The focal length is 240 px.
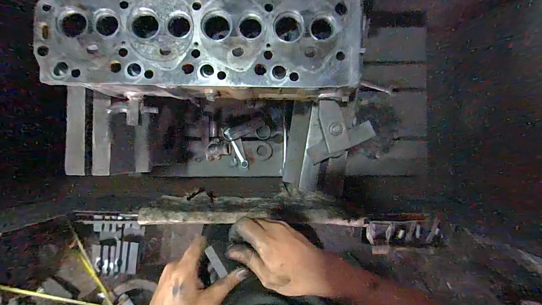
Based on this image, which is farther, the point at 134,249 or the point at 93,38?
the point at 134,249

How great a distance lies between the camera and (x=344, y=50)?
1.078 feet

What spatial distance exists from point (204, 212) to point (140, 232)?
2.964ft

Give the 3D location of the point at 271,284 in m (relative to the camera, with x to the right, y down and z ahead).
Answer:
(0.001, 0.153, 0.276)

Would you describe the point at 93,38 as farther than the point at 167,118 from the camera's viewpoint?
No

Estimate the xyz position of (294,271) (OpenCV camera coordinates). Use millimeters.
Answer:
(27, 137, 275)

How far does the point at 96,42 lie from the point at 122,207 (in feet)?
1.778

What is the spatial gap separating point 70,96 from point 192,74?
0.268 m

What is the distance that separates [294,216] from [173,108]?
49.9 cm

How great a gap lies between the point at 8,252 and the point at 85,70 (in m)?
1.671

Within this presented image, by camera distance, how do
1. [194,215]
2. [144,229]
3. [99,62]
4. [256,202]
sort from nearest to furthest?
[99,62] → [194,215] → [256,202] → [144,229]

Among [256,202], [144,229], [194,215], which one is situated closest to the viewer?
[194,215]

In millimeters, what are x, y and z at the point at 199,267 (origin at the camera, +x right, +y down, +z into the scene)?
(-84, 133, 276)

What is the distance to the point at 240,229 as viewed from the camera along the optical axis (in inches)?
11.20

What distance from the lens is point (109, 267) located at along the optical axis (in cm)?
134.2

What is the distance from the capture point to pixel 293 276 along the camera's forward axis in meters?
0.274

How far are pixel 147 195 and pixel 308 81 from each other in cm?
66.4

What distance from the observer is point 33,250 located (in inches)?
53.89

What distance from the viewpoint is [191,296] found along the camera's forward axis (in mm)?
262

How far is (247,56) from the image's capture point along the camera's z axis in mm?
332

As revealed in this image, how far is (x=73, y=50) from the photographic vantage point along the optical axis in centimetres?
33.0

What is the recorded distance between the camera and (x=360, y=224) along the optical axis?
686 millimetres

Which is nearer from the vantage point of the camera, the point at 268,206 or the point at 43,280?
the point at 268,206
